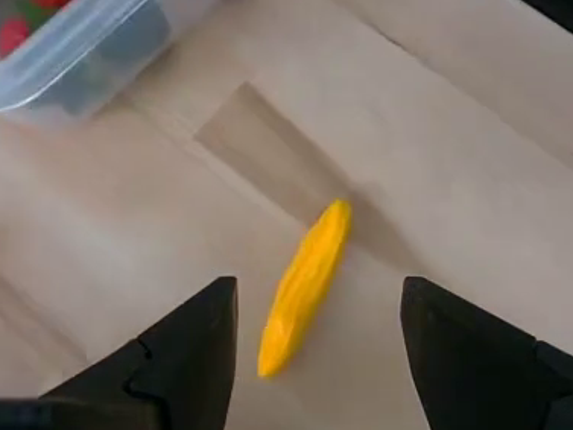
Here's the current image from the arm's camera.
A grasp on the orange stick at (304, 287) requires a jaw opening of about 1.6 cm.
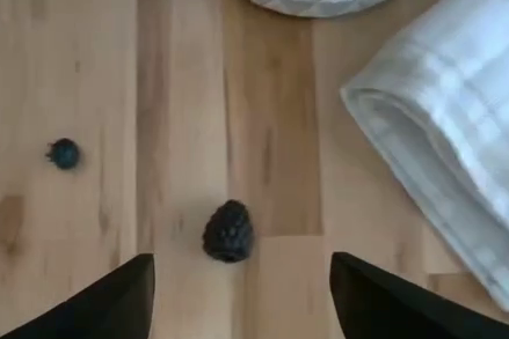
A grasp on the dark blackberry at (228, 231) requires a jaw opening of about 2.2 cm.
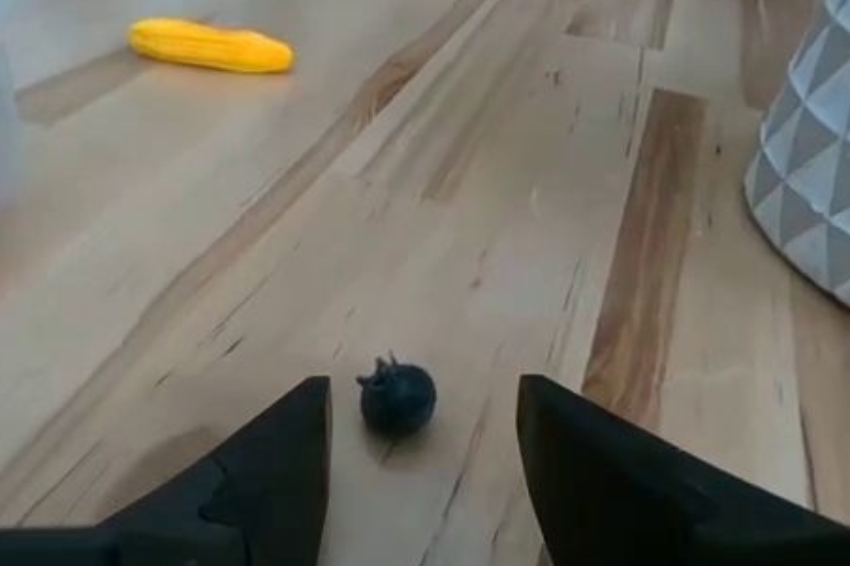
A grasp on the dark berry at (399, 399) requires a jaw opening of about 1.4 cm.
